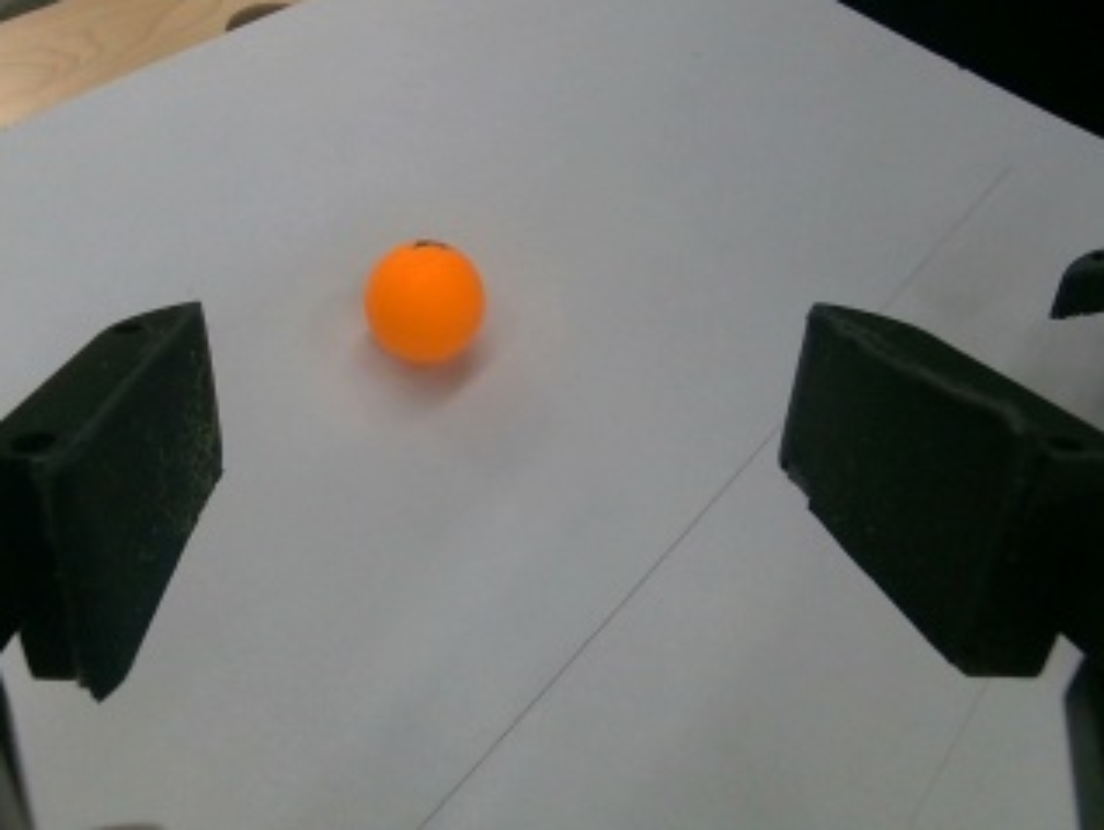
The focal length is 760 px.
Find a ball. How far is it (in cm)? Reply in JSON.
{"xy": [421, 303], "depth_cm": 23.5}
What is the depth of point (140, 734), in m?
0.19
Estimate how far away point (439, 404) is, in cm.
25.5
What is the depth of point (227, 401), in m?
0.25
